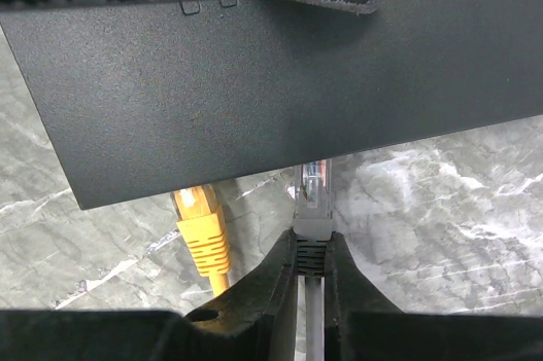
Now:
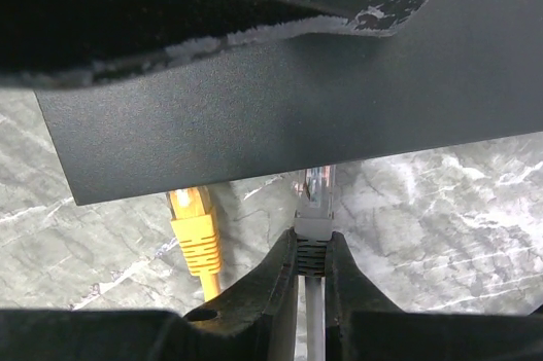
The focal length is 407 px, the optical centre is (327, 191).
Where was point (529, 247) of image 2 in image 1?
[526, 260]
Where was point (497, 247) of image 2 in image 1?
[493, 259]
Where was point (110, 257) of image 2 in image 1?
[98, 255]
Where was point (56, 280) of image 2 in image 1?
[42, 275]
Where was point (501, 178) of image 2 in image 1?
[500, 189]
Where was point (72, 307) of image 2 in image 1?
[58, 303]
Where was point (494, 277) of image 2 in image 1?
[489, 289]
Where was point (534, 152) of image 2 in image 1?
[535, 164]
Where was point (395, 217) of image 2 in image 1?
[389, 225]
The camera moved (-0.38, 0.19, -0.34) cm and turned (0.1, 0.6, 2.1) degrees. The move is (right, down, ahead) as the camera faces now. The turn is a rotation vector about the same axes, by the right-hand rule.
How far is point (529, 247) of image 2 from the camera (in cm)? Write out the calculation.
In image 1: (526, 260)
Lens distortion: small
Without the rotation = (526, 260) rotated by (-0.1, -0.6, -2.1) degrees = (523, 253)
Disparity in x = 523 - 529 = -6 px, too small to triangulate
Depth by eye ≈ 16.7 cm
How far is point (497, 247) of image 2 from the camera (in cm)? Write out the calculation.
In image 1: (493, 259)
Lens distortion: small
Without the rotation = (493, 259) rotated by (-0.1, -0.6, -2.1) degrees = (490, 253)
Disparity in x = 490 - 497 = -7 px, too small to triangulate
Depth by eye ≈ 16.6 cm
